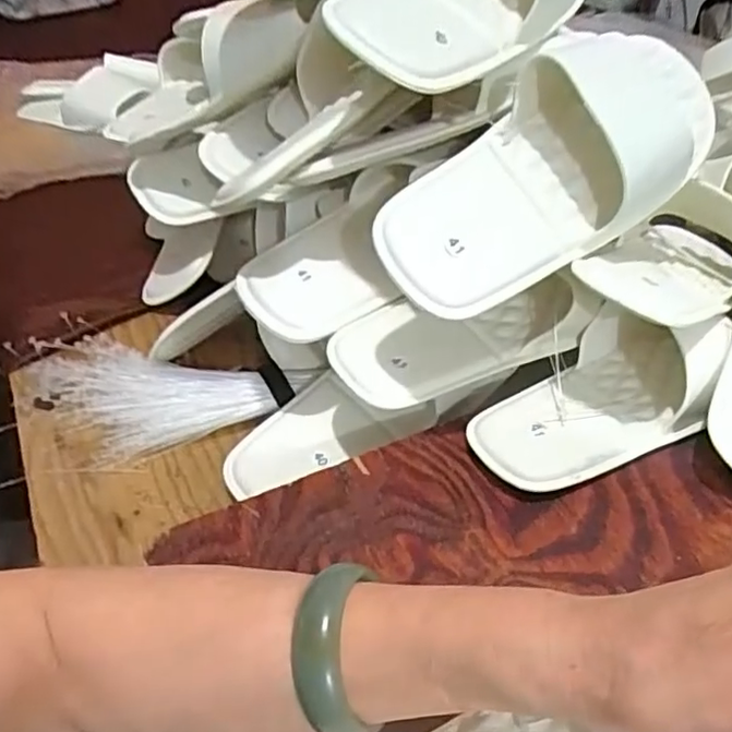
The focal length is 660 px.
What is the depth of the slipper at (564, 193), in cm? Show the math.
Edges: (420, 309), (677, 52)
Physical span across the view ~ 21.5 cm
Span in the image = sqrt((677 - 420)**2 + (309 - 52)**2) = 363 px
Depth = focal length * physical span / span in the image = 660 * 21.5 / 363 = 39.1 cm
